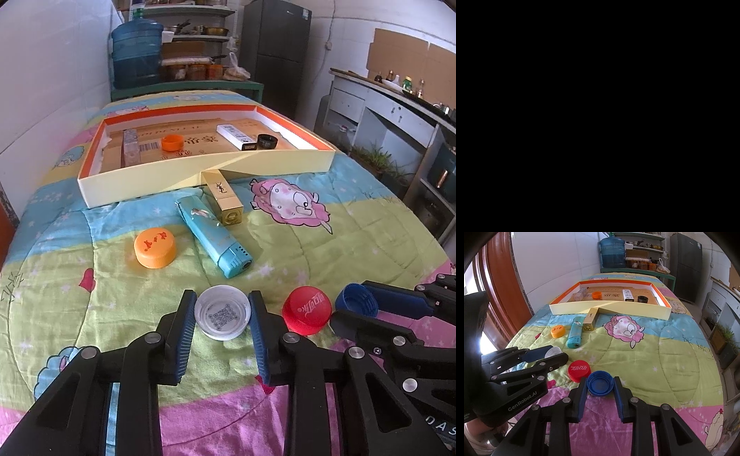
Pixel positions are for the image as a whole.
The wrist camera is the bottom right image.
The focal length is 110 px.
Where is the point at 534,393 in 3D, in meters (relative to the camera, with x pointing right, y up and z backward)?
(-0.059, -0.037, -0.075)

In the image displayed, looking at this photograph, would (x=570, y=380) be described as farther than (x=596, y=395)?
Yes

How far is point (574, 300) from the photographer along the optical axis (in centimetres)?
28.8

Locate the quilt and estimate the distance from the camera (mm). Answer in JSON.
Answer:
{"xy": [662, 352], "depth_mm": 149}

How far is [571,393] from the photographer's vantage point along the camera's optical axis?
0.289 ft

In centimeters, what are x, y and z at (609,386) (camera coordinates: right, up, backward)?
(1.0, -3.8, -11.4)

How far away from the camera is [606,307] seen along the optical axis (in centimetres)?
21.6

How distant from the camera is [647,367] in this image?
13.7 cm

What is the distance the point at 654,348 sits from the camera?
0.509ft

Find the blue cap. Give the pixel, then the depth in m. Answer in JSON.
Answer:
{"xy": [600, 386], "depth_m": 0.116}

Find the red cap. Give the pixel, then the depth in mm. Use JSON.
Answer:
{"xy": [579, 370], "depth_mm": 131}

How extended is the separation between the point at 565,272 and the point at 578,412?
56.9cm

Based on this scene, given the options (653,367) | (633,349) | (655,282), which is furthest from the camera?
(655,282)

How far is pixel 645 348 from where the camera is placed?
158 mm

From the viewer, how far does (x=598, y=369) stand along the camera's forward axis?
143 mm

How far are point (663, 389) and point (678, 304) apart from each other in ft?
1.051

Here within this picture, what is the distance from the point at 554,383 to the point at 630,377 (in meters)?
0.103

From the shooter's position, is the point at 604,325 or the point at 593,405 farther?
the point at 604,325

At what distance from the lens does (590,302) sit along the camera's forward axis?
0.700ft

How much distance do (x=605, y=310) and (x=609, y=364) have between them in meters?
0.135
